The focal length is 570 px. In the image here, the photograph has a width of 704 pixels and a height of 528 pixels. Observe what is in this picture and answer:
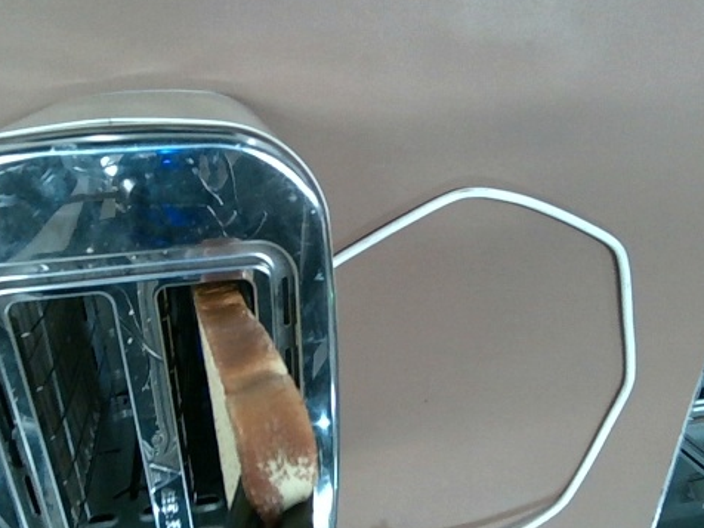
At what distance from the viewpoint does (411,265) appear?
434mm

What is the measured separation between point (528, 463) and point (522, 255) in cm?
21.7

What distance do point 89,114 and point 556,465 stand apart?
51.5cm

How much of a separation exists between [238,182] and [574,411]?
1.459 feet

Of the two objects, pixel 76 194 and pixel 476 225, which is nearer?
pixel 76 194

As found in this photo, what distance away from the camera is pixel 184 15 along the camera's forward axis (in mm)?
337

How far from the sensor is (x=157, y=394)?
0.718 ft

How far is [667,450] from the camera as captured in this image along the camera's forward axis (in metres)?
0.59

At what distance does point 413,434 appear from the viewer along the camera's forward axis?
1.616 feet

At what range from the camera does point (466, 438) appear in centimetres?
51.0

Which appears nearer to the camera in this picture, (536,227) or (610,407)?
(536,227)

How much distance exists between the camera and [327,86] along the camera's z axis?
0.37 m

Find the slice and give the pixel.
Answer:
(256, 403)

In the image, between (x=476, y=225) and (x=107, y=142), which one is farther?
(x=476, y=225)

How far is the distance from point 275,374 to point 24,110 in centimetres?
27.5

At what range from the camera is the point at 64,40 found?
32.4 centimetres

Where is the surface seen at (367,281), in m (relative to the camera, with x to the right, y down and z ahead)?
(0.011, 0.014, 0.429)

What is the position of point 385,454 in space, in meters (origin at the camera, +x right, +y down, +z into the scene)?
(0.029, 0.167, 0.493)
